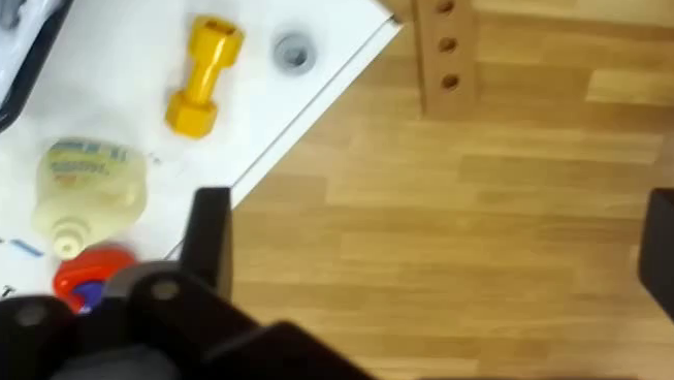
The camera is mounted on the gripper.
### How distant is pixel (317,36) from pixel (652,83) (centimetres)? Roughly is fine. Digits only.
31

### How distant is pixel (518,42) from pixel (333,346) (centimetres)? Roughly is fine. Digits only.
31

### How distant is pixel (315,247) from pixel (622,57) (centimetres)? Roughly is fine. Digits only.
28

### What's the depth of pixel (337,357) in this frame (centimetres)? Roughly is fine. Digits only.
10

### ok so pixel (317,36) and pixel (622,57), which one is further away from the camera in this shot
pixel (622,57)

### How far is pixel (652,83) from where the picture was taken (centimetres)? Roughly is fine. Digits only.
60

